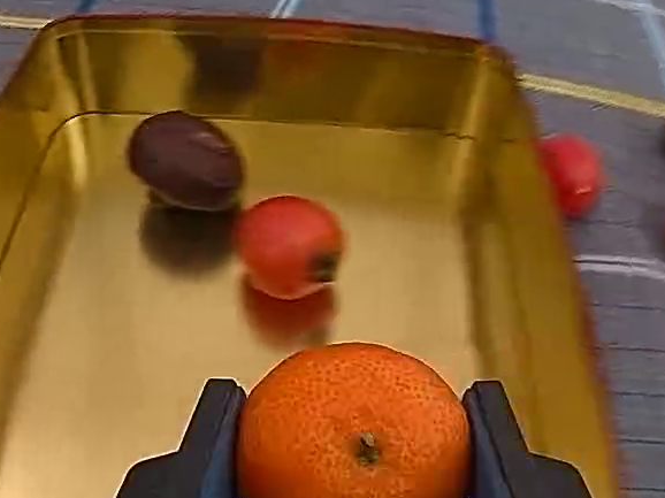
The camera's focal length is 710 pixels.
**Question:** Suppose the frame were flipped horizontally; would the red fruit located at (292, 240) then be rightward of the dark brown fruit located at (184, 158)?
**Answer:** no

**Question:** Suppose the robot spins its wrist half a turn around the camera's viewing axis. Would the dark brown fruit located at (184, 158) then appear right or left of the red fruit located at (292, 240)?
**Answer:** right

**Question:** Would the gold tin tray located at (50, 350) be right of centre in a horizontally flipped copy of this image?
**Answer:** yes

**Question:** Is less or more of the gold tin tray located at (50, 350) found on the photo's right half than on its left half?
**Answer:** less

